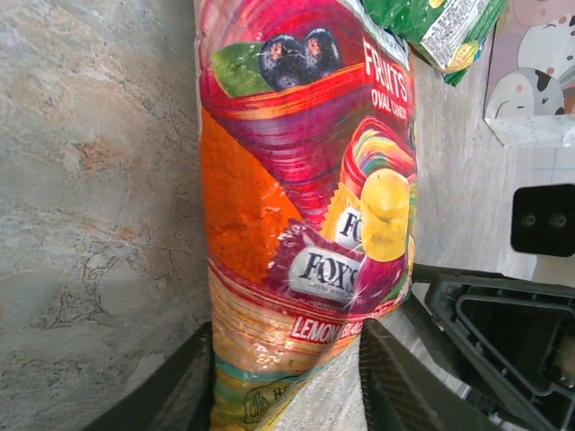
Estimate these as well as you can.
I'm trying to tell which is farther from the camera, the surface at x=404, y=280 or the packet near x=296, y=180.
the surface at x=404, y=280
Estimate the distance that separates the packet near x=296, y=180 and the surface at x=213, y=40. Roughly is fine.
approximately 34 millimetres
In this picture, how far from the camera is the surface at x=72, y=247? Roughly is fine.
approximately 75 millimetres
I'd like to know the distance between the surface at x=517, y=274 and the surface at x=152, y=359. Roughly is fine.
approximately 632 millimetres
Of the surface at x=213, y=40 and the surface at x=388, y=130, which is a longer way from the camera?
the surface at x=388, y=130
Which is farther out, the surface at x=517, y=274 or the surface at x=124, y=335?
the surface at x=517, y=274
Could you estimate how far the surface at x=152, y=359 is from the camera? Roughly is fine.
approximately 91 millimetres
